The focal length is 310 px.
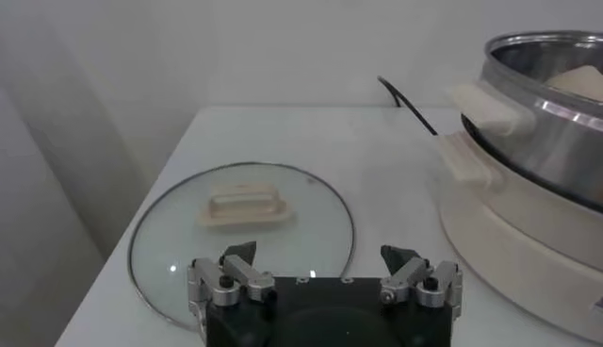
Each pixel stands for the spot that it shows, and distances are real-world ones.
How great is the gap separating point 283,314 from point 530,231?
10.41 inches

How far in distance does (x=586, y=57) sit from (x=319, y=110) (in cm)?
43.2

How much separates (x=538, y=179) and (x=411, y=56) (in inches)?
17.70

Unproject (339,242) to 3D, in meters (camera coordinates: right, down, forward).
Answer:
(0.046, 0.085, 0.387)

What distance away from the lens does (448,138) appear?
349mm

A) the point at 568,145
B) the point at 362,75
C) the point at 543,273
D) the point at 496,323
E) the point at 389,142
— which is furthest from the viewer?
the point at 362,75

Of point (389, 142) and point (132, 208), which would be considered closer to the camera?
point (389, 142)

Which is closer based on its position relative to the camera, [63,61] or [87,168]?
[63,61]

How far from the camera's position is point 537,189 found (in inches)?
10.25

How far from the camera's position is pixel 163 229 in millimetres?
395

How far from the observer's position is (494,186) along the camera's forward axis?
0.294m

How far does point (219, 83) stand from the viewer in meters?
0.658

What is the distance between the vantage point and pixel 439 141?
1.146 ft

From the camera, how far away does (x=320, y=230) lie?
402 millimetres

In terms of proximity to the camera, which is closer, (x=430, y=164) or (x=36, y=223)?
(x=430, y=164)

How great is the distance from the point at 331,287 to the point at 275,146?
426 mm

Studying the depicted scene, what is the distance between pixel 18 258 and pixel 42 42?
412 millimetres

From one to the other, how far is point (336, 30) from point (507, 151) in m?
0.430

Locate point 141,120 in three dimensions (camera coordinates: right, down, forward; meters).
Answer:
(-0.365, -0.123, 0.697)

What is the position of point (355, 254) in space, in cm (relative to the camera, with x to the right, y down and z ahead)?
(6.5, 9.8, 38.3)

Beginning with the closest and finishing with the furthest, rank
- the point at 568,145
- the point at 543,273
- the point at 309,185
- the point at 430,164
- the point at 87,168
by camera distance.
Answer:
1. the point at 568,145
2. the point at 543,273
3. the point at 309,185
4. the point at 430,164
5. the point at 87,168

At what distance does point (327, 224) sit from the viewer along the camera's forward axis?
1.344 feet

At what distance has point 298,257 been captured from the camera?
1.208ft
